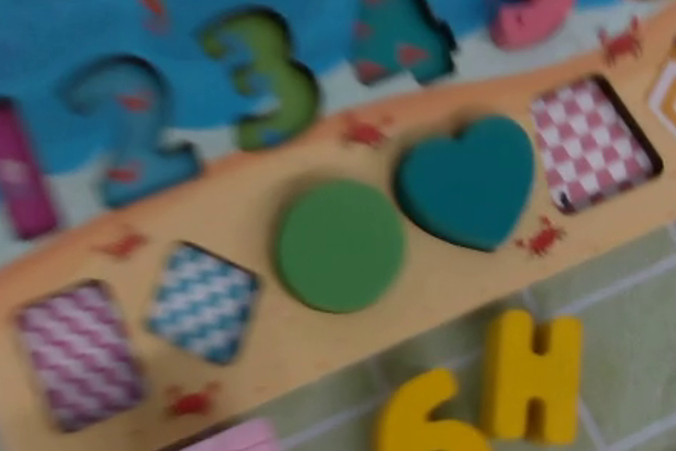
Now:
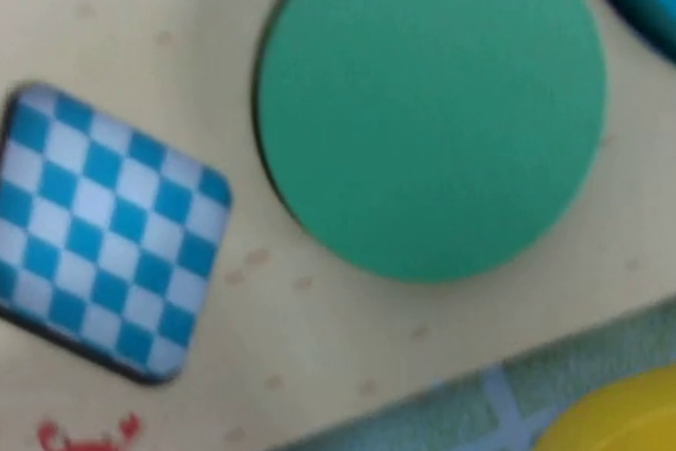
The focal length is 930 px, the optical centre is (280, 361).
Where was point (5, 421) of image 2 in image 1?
[155, 385]
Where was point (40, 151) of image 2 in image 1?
[177, 270]
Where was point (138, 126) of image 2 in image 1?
[225, 258]
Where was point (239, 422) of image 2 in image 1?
[263, 383]
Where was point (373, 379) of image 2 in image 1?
[321, 362]
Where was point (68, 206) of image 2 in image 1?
[187, 293]
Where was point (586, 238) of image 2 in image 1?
[403, 299]
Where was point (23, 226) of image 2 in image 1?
[167, 301]
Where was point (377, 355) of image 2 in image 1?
[322, 351]
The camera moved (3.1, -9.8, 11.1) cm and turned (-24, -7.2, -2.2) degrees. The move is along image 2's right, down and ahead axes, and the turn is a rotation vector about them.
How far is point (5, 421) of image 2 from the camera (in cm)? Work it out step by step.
Match in image 1: (155, 385)
Lens distortion: small
Without the rotation = (155, 385) rotated by (24, 7.2, 2.2) degrees = (276, -26)
Shift in y = -26 - 421 = -447 px
Pixels from centre = -26 - 361 = -387 px
Depth = (focal length × move down - pixels from centre × move ahead) / shift = (930 × (-9.8) - (-387) × 11.1) / (-447) = (-9114 - (-4295.7)) / (-447) = -4818.3 / (-447) = 10.8 cm
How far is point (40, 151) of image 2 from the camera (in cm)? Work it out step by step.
Match in image 1: (177, 270)
Lens distortion: small
Without the rotation = (177, 270) rotated by (24, 7.2, 2.2) degrees = (302, -168)
Shift in y = -168 - 151 = -319 px
Pixels from centre = -168 - 361 = -529 px
Depth = (focal length × move down - pixels from centre × move ahead) / shift = (930 × (-9.8) - (-529) × 11.1) / (-319) = (-9114 - (-5871.9)) / (-319) = -3242.1 / (-319) = 10.2 cm
